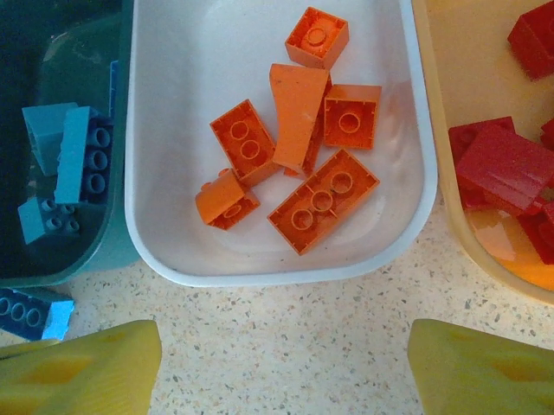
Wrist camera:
To center the white container at <202, 55> on the tool axis, the gripper moves 62 mm to the left and 65 mm up.
Measured from the camera, the orange brick at <318, 39> is 229 mm away.
Distance from the fingertips to the dark teal container at <61, 45>: 351 mm.
Relative to the gripper's fingertips, the curved orange lego at <299, 88> is positioned 11 mm to the right, 48 mm up and 150 mm forward.
Relative to where the gripper currently aims, the orange brick at <318, 39> lies 25 mm to the right and 76 mm up.
Along where the gripper points, the separation between its tips and the white container at <202, 55> is 224 mm.
